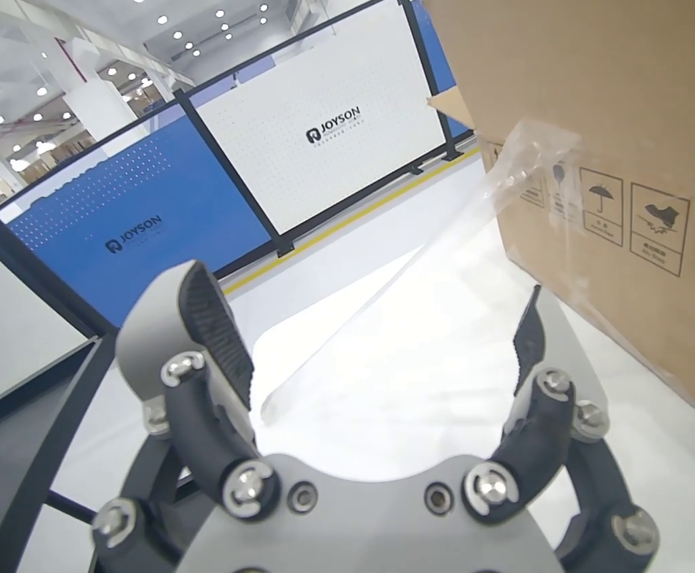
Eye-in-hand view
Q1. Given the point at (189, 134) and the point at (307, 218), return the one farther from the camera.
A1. the point at (307, 218)

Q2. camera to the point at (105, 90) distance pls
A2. 3.22 m

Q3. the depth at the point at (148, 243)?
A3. 2.19 m

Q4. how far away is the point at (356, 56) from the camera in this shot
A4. 2.00 m

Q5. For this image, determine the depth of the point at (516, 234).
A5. 0.32 m

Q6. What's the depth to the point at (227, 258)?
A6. 2.39 m

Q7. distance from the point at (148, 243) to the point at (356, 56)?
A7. 1.84 m

